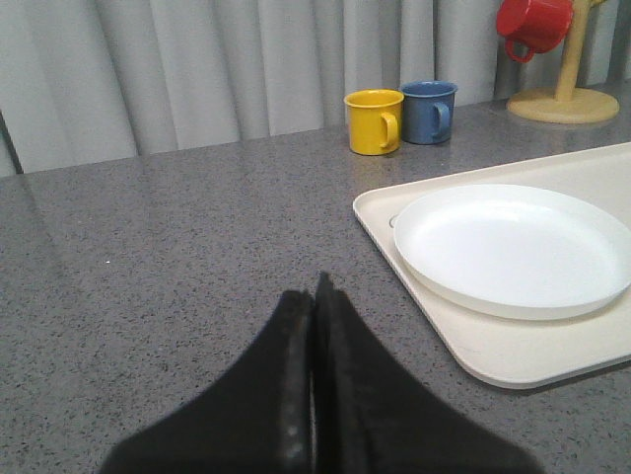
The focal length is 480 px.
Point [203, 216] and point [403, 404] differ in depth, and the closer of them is point [403, 404].
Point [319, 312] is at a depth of 11.4 cm.
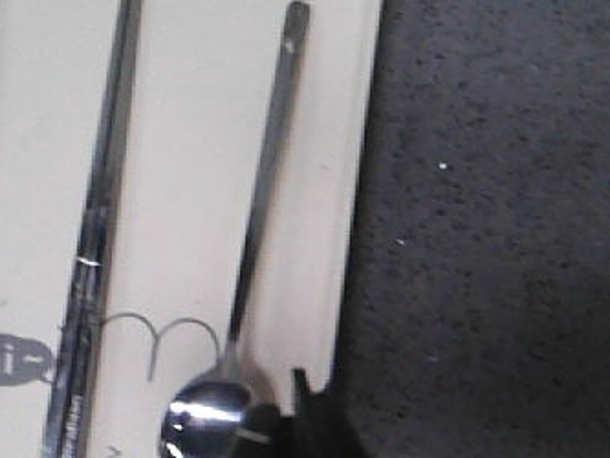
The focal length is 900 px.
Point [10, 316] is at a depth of 31.8 cm.
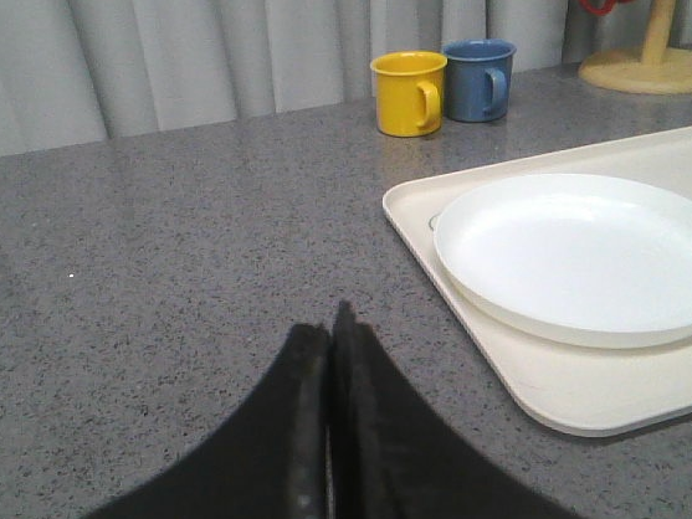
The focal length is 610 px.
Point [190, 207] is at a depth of 52.2 cm.
